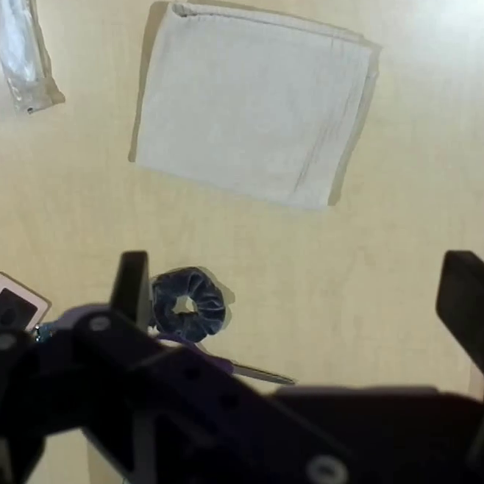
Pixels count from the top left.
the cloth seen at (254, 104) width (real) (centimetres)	24.8
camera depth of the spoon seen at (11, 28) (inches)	22.4
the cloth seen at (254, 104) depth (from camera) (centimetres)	57.5
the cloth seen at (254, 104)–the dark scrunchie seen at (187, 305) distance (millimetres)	272
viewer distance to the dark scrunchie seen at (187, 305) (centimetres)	69.4
